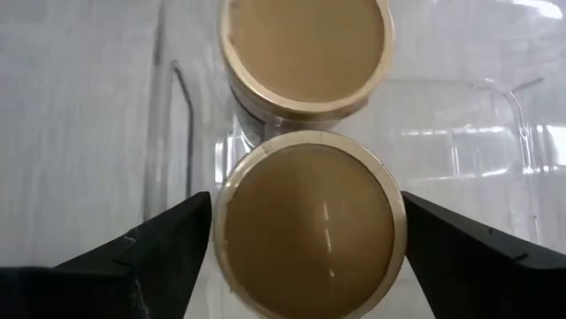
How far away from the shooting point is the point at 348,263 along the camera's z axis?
0.088 m

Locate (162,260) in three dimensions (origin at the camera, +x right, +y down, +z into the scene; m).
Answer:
(-0.029, 0.025, 0.069)

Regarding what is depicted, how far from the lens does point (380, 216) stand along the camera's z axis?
0.090 meters

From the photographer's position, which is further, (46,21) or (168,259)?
(46,21)

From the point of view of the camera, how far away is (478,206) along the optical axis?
0.700 feet

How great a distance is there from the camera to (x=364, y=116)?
21.4 centimetres

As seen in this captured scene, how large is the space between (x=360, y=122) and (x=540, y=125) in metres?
0.148

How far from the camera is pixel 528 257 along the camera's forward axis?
0.061 metres

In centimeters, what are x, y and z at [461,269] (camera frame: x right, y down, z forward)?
(4.6, 2.8, 7.3)

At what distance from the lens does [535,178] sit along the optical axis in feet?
0.722

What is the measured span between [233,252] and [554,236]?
25.8 centimetres

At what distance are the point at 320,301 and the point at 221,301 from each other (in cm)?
12.9

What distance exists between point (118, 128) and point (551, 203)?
327mm

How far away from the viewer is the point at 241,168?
0.289 ft

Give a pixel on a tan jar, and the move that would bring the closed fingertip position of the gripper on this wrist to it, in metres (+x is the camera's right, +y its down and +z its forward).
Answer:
[308,221], offset (-0.002, 0.000, -0.021)

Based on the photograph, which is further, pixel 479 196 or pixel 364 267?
pixel 479 196

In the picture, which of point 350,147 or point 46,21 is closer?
point 350,147

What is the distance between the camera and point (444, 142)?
0.217m
